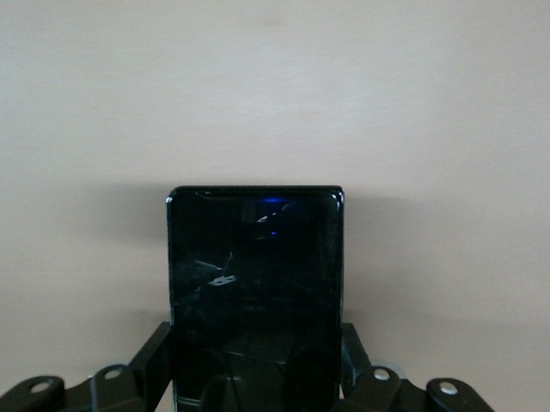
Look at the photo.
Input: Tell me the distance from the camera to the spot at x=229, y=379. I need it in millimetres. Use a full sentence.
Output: In camera coordinates, the spot at x=229, y=379 has a depth of 134 mm.
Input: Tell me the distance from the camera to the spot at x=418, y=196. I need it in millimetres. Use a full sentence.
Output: In camera coordinates, the spot at x=418, y=196 has a depth of 171 mm.
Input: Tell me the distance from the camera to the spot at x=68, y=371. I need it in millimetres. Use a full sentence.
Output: In camera coordinates, the spot at x=68, y=371 has a depth of 186 mm.
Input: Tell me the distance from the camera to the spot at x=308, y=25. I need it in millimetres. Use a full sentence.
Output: In camera coordinates, the spot at x=308, y=25 has a depth of 157 mm.
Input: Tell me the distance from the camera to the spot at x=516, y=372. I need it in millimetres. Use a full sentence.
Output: In camera coordinates, the spot at x=516, y=372 has a depth of 187 mm.
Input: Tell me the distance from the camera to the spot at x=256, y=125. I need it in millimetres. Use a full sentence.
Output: In camera coordinates, the spot at x=256, y=125 has a depth of 165 mm.
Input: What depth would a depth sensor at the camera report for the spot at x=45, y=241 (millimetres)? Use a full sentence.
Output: The z-distance from the camera to the spot at x=45, y=241 is 174 mm.
